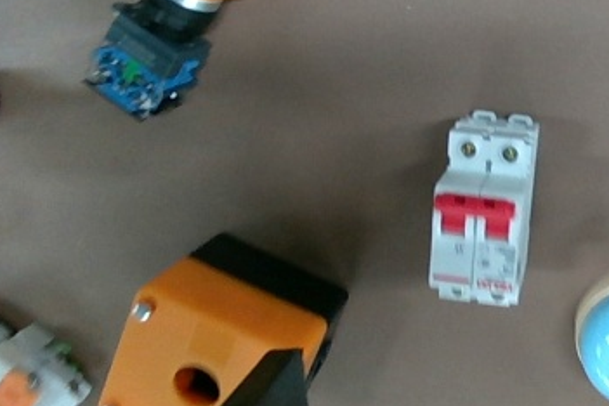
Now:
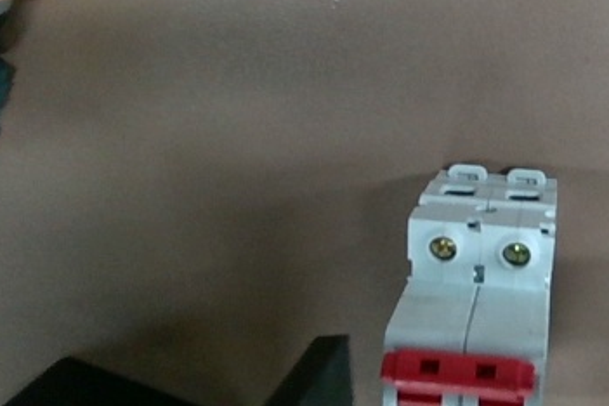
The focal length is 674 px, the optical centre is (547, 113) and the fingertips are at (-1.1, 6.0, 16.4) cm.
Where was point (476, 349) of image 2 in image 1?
[485, 195]
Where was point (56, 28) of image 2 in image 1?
[239, 23]
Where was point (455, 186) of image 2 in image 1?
[476, 122]
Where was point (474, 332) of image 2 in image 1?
[484, 189]
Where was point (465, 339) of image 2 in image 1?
[479, 191]
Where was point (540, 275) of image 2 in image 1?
[523, 167]
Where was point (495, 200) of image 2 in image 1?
[499, 126]
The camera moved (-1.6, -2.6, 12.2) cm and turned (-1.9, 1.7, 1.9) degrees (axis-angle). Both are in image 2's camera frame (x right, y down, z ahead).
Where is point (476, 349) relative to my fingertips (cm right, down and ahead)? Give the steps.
Same point in image 1: (485, 195)
Lens distortion: small
Corrected for the turn = (485, 195) rotated by (1.9, -1.7, -1.9) degrees = (467, 175)
Parallax in y = 175 − 349 = -174 px
Pixels from centre = 175 − 113 = 62 px
Depth = (focal length × move down − pixels from centre × move ahead) / parallax = (674 × (-2.6) − 62 × 12.2) / (-174) = (-1752.4 − 756.4) / (-174) = -2508.8 / (-174) = 14.4 cm
Right of the camera = (x − centre x) × depth / focal length = (476 − 547) × 14.4 / 674 = -1.5 cm
Down from the camera = (y − centre y) × depth / focal length = (349 − 113) × 14.4 / 674 = 5.0 cm
Offset = (right, down, depth) − fingertips = (-1.5, 5.0, 14.4) − (-1.1, 6.0, 16.4) = (-0.4, -1.0, -2.0) cm
Between the fingers? maybe
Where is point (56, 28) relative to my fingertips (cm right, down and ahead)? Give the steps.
Same point in image 1: (239, 23)
Lens distortion: small
Corrected for the turn = (239, 23) rotated by (1.9, -1.7, -1.9) degrees = (210, 10)
Parallax in x = 210 − 56 = 154 px
Pixels from centre = 210 − 547 = -337 px
Depth = (focal length × move right − pixels from centre × move ahead) / parallax = (674 × (-1.6) − (-337) × 12.2) / 154 = (-1078.4 − (-4111.4)) / 154 = 3033 / 154 = 19.7 cm
Right of the camera = (x − centre x) × depth / focal length = (56 − 547) × 19.7 / 674 = -14.4 cm
Down from the camera = (y − centre y) × depth / focal length = (28 − 113) × 19.7 / 674 = -2.5 cm
Offset = (right, down, depth) − fingertips = (-14.4, -2.5, 19.7) − (-1.1, 6.0, 16.4) = (-13.3, -8.5, 3.3) cm
Between the fingers? no
